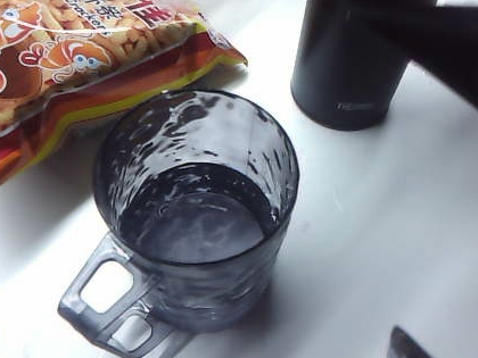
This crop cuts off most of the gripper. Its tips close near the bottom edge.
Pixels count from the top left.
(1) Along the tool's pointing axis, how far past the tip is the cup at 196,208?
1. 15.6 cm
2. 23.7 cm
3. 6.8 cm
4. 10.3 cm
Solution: 1
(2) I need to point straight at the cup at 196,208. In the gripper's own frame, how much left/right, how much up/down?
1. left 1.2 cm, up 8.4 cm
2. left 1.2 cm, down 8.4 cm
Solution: 2
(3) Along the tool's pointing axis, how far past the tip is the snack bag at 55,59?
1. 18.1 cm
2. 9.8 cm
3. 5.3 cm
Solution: 1
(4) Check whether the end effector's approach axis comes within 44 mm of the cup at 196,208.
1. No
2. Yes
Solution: 1
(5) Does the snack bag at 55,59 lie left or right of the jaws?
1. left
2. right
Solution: 1
